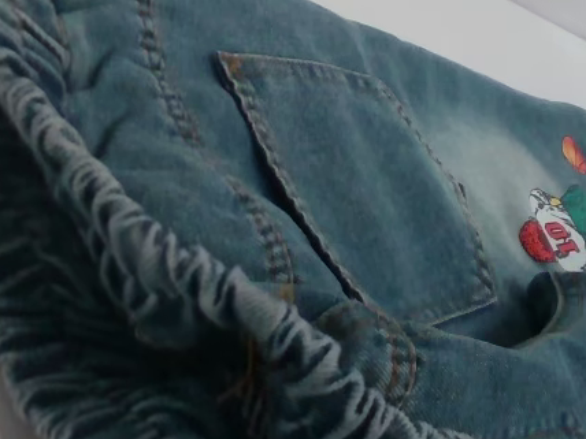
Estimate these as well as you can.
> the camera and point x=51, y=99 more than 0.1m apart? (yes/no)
Yes
